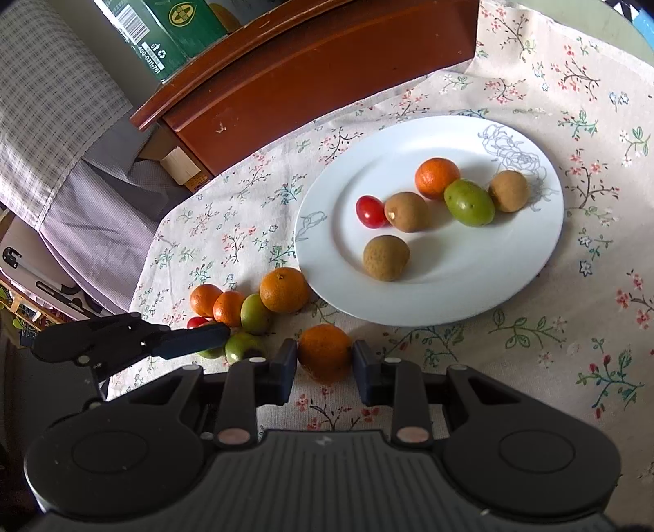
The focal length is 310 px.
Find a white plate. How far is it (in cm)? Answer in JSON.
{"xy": [462, 270], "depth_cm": 16.8}
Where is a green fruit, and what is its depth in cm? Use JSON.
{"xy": [469, 202], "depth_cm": 16.5}
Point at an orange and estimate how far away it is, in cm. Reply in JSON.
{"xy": [323, 346], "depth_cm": 14.0}
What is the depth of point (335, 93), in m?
0.323
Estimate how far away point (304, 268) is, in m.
0.218
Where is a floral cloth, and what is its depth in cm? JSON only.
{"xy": [573, 340], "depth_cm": 11.6}
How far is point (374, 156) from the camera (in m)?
0.262
